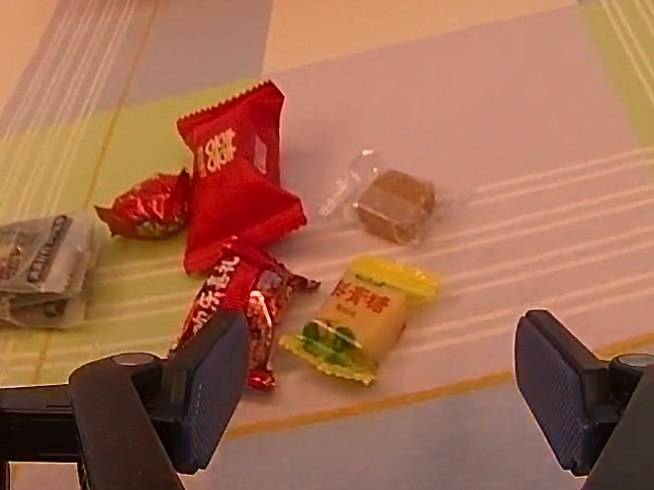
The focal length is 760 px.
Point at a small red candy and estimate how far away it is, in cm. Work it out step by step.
Location: (147, 208)
Opposite edges: (138, 183), (166, 238)
Span in pixels = sqrt((166 - 138)**2 + (238 - 183)**2) = 62 px
Real span ~ 2.3 cm
Distance = focal length * real span / span in pixels = 760 * 2.3 / 62 = 28.2 cm
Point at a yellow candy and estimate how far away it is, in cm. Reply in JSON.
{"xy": [363, 320], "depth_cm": 21.7}
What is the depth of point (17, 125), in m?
0.36
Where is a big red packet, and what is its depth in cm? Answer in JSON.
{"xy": [237, 189], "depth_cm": 25.4}
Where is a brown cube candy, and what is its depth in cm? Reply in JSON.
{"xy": [392, 205], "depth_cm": 25.2}
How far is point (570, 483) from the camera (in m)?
0.18
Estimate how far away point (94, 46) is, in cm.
39.9
